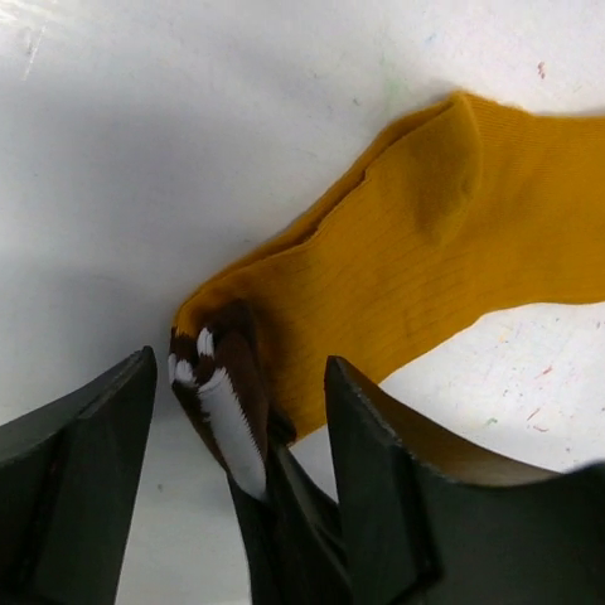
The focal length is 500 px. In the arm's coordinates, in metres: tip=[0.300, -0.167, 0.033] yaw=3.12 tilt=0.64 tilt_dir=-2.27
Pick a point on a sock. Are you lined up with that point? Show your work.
Sock: at (480, 207)
Going straight down, the gripper lands at: (238, 363)
Gap right in the image ≈ 0.102 m
Gap up in the image ≈ 0.037 m
Image right, in the arm's axes = (cos(yaw), sin(yaw)) = (cos(3.12), sin(3.12)) = (-1.000, 0.022)
Image up, in the arm's axes = (-sin(yaw), cos(yaw)) = (-0.022, -1.000)
Move = gap right · image right + gap up · image up = 0.102 · (-1.000, 0.022) + 0.037 · (-0.022, -1.000) = (-0.103, -0.035) m
New position = tip + move = (0.300, -0.167) + (-0.103, -0.035) = (0.197, -0.202) m
Length of the move = √((-0.103)² + (-0.035)²) = 0.109 m
Lined up (within 0.02 m)? 0.109 ≥ 0.02, so no
